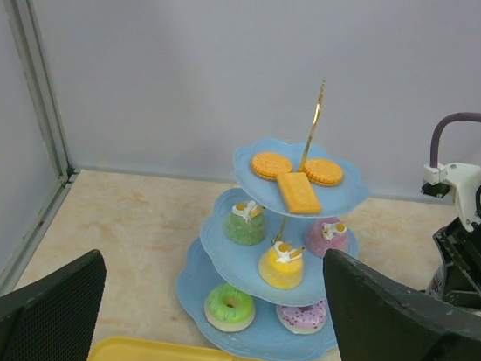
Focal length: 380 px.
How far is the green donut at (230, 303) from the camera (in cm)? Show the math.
True span ≈ 6.5 cm
Edges: (208, 298), (251, 320)
Apparent span = √((251 - 208)² + (320 - 298)²) = 48 px
Depth = focal length × true span / apparent span = 380 × 6.5 / 48 = 51.5 cm
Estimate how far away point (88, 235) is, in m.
0.630
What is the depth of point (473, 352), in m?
0.064
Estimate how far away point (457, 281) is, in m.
0.436
